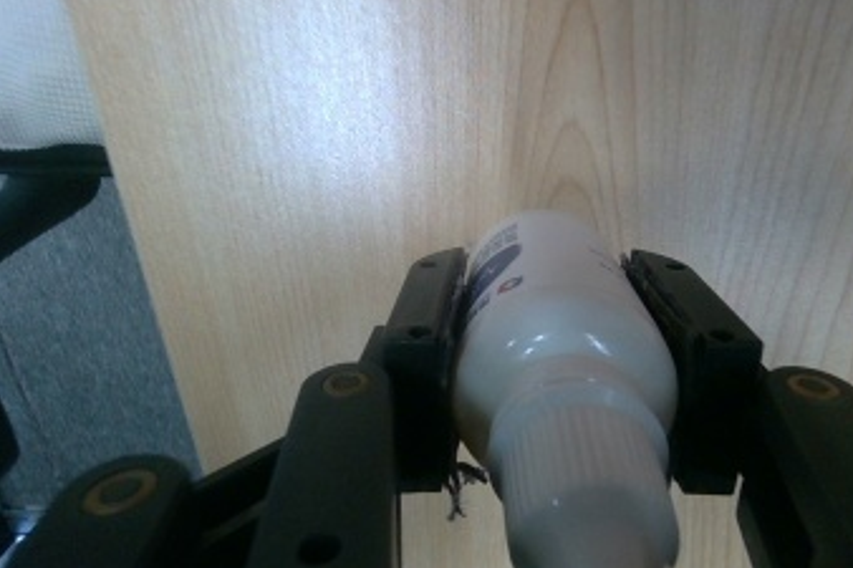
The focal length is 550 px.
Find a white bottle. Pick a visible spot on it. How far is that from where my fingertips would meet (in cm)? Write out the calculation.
Where the fingertips would meet: pixel (534, 314), depth ~ 11.2 cm
White bottle: pixel (564, 397), depth ~ 6.6 cm
Forward = object depth - fingertip depth = 6.6 - 11.2 = -4.6 cm
Right of the fingertips ~ 0.0 cm
Down from the fingertips ~ 0.7 cm
Straight-line distance = sqrt(forward**2 + right**2 + down**2) = sqrt((-4.6)**2 + 0.0**2 + 0.7**2) = 4.7 cm
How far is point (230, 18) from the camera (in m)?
0.133
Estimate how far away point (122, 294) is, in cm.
84.2
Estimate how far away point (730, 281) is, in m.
0.158
